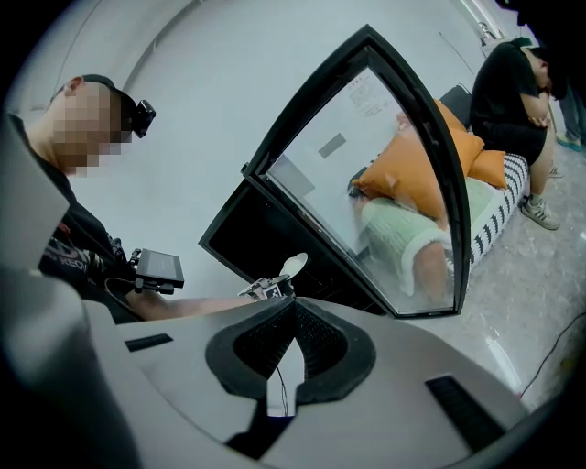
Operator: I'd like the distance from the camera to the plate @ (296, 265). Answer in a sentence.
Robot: The estimated depth of the plate @ (296, 265) from the camera is 0.550m.
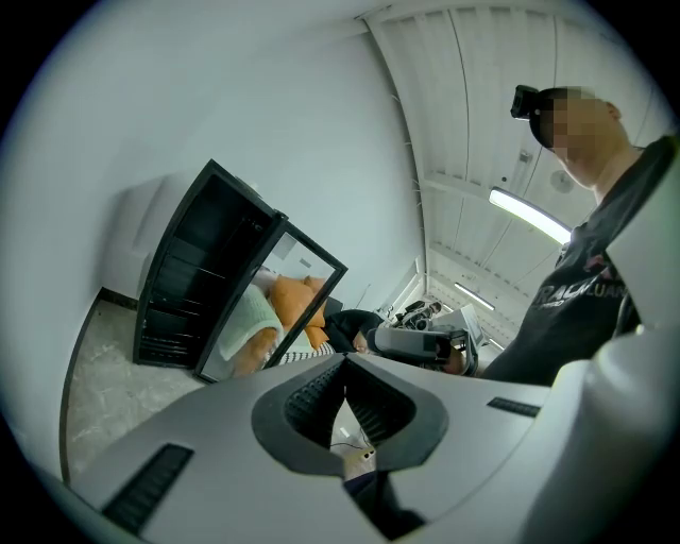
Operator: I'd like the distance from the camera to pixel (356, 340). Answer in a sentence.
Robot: The estimated depth of pixel (356, 340) from the camera is 1.433m.
